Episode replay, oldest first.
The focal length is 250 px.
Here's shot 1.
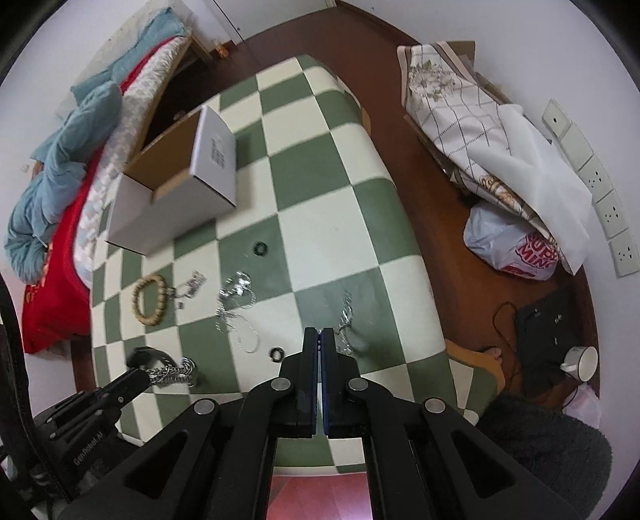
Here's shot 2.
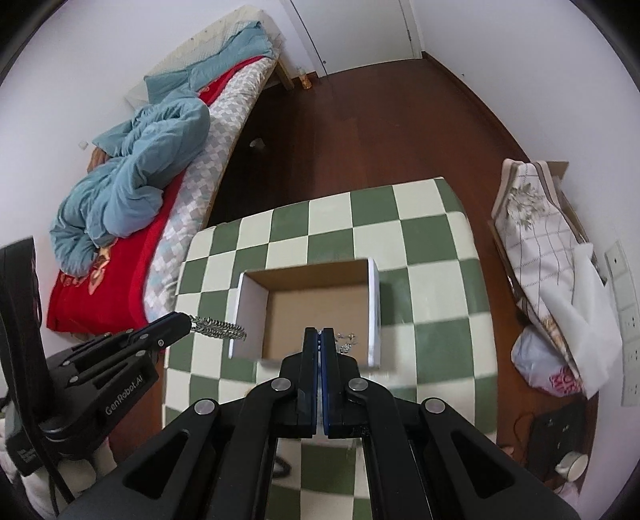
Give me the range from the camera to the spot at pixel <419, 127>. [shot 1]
Approximately 55.1 cm.
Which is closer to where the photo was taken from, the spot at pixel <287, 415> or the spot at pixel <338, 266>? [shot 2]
The spot at pixel <287, 415>.
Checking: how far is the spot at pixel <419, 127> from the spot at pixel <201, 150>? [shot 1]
Approximately 59.2 cm.
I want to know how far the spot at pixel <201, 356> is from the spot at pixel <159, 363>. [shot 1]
Approximately 8.2 cm.
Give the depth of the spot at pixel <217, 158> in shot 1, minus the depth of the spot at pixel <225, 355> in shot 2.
-14.6 cm.
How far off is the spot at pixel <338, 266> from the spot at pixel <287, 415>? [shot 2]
Approximately 24.0 cm.
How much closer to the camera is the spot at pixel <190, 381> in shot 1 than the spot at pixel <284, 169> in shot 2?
99.2 cm.
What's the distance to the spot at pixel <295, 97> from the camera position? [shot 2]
Approximately 160.1 cm.
